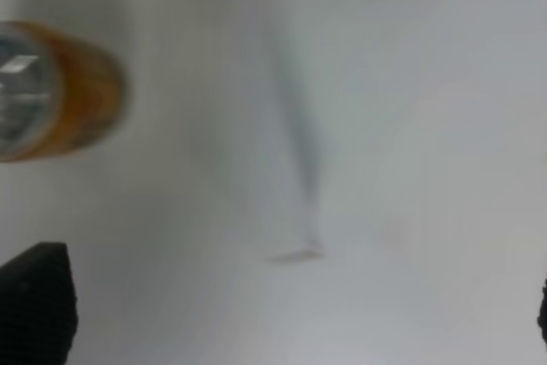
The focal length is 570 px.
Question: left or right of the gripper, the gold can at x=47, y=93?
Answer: Left

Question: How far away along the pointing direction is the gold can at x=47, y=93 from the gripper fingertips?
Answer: ~146 millimetres

